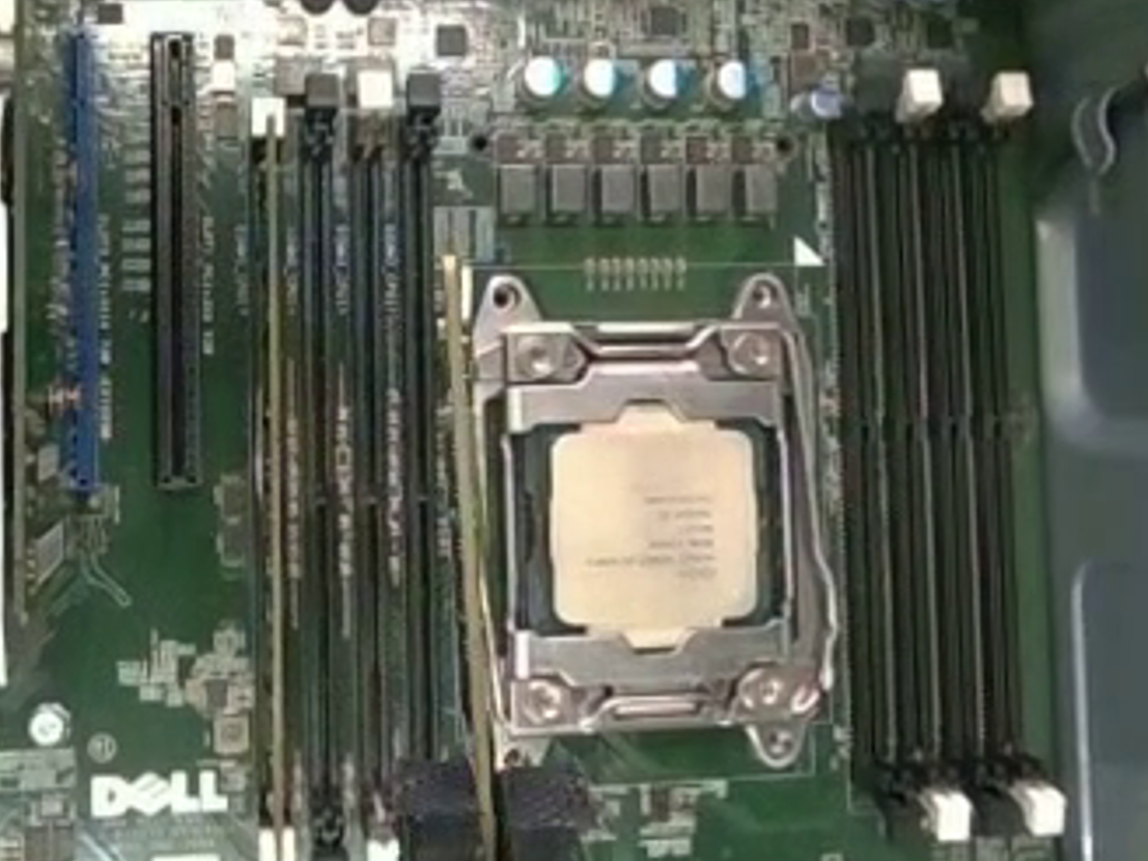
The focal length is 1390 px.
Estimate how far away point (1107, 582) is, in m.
0.283
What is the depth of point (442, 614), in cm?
28.0
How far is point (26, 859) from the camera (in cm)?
26.7
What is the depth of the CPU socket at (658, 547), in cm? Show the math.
Physical size ≈ 8.3 cm
Endpoints: (641, 323), (673, 727)
Size in pixels = √((673 - 641)² + (727 - 323)²) = 405 px
Depth = focal length · physical size / size in pixels = 1390 · 8.3 / 405 = 28.5 cm
